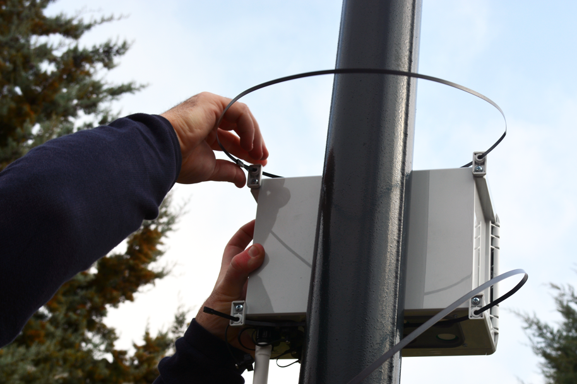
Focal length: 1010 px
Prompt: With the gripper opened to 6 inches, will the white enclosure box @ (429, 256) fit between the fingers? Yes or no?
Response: No

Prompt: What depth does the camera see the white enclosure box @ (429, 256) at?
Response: 1.016 meters

